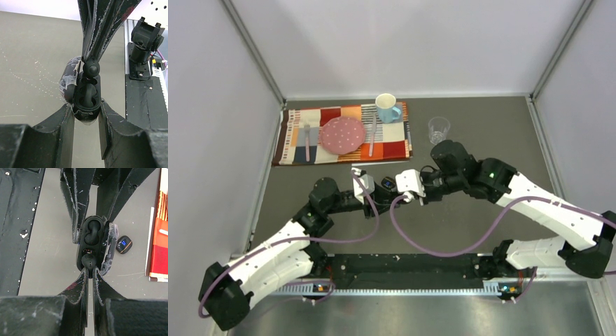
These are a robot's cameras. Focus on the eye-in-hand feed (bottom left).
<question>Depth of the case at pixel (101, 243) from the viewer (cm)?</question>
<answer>15.0 cm</answer>
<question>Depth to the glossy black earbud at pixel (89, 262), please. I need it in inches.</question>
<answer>5.6 in</answer>
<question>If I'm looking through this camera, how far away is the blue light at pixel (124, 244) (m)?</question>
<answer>0.394 m</answer>
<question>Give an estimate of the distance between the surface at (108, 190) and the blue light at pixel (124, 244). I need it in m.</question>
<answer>0.265 m</answer>
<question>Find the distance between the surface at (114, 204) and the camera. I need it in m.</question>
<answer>0.140 m</answer>
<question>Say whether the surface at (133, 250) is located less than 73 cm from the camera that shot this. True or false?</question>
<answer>True</answer>
